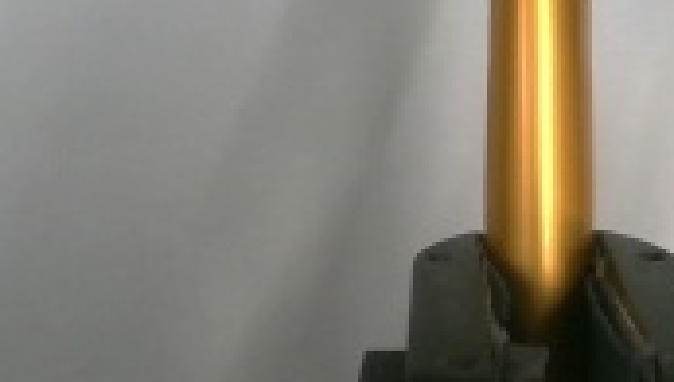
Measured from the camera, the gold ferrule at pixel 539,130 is 94 millimeters away.
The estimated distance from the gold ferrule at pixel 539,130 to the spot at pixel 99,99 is 93 millimeters.
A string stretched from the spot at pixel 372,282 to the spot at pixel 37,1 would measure 78 millimeters.
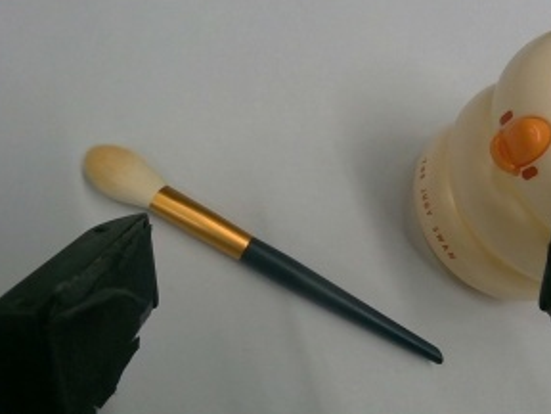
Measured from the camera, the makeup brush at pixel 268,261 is 186 millimeters away.
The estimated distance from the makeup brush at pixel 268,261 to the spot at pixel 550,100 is 125 millimeters.
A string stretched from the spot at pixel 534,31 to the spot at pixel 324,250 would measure 257 millimeters.
